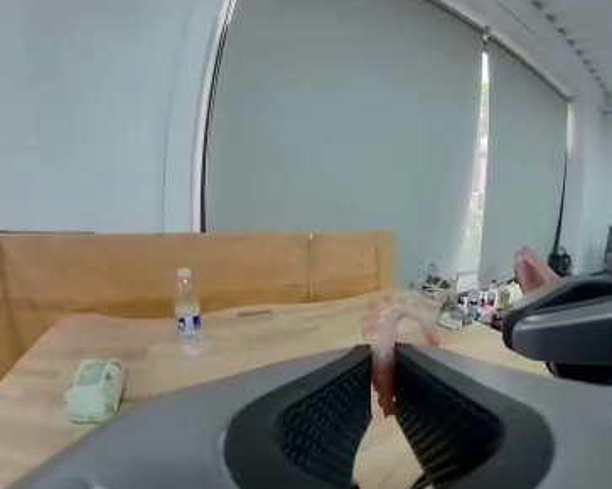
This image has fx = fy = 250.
Input: Determine whether the shrimp at (385,353) or pixel (368,123) is closer to the camera.
Output: the shrimp at (385,353)
Input: For this image, determine the depth of pixel (203,120). In centimetres, please.
Output: 104.5 cm
Input: How far off is pixel (535,196) from whoever took this picture, in centimetres?
Output: 188.0 cm
Input: quick q: pixel (319,48) under 200 cm from the cam? Yes or no?
Output: yes
Input: How far is pixel (368,123) to the shrimp at (385,353), in centimetres?
Output: 142.1 cm
Input: Judging from the image, how far is pixel (319,48) from pixel (225,186), in centimetres?
Output: 84.8 cm
Input: Report the point-to-point distance between pixel (203,120) and pixel (535,196). In centimetres, please.
Output: 290.5 cm
